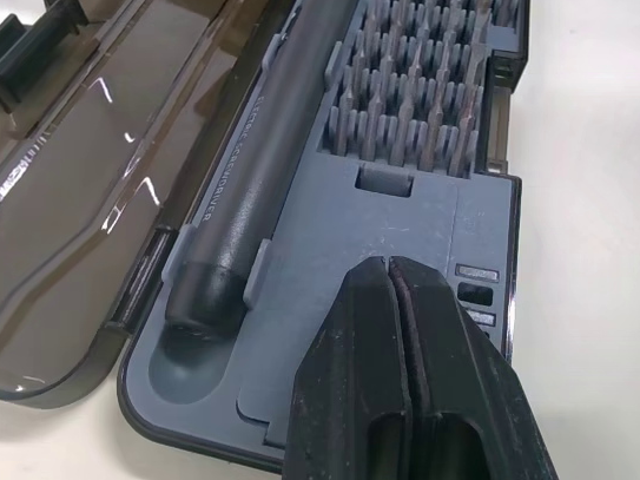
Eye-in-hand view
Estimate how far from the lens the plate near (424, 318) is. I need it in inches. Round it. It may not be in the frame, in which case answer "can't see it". can't see it
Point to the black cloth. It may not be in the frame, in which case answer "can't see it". can't see it
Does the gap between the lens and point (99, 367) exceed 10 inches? no
